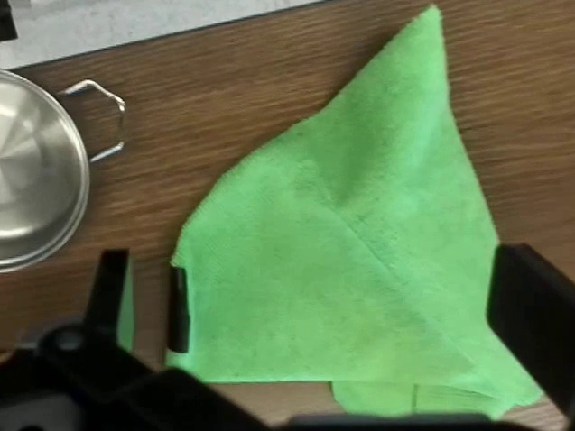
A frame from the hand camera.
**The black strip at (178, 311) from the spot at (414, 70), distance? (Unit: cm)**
They're about 16.7 cm apart.

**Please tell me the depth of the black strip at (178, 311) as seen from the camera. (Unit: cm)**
34.4 cm.

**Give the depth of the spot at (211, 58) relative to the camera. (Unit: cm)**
32.9 cm.

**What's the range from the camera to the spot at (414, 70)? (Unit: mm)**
The camera is 308 mm from the spot at (414, 70).

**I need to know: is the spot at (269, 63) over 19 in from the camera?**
No

